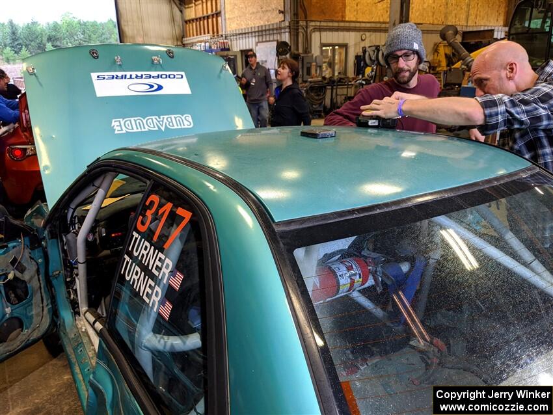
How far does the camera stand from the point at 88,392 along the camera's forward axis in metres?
1.32

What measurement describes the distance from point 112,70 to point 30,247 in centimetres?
139

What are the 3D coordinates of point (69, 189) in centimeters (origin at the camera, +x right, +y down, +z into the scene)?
(-83, -7, 163)

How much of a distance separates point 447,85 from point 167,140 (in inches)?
328

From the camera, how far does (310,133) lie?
55.2 inches

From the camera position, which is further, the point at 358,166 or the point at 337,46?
the point at 337,46

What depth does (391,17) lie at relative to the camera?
849cm

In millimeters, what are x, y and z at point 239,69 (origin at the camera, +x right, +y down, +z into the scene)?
(-1103, -4076, 12047)

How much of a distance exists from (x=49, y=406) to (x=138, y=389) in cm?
140

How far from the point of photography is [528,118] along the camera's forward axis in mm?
1542

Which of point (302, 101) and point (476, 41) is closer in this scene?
point (302, 101)

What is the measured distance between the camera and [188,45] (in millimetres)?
18547

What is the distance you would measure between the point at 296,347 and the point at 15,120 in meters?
4.32

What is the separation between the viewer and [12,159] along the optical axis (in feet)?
12.0

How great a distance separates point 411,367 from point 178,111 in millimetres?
2433

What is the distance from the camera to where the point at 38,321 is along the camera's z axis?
1895 mm

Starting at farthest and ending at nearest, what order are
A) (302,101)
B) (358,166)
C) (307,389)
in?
(302,101), (358,166), (307,389)

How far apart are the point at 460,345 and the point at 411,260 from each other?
0.71ft

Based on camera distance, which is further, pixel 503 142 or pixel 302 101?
pixel 302 101

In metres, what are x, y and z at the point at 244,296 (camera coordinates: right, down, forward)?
(-0.06, 0.16, 0.73)

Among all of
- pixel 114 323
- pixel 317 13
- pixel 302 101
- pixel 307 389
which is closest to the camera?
pixel 307 389

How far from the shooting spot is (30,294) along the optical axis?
1.87 meters

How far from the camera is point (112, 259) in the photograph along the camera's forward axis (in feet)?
7.21
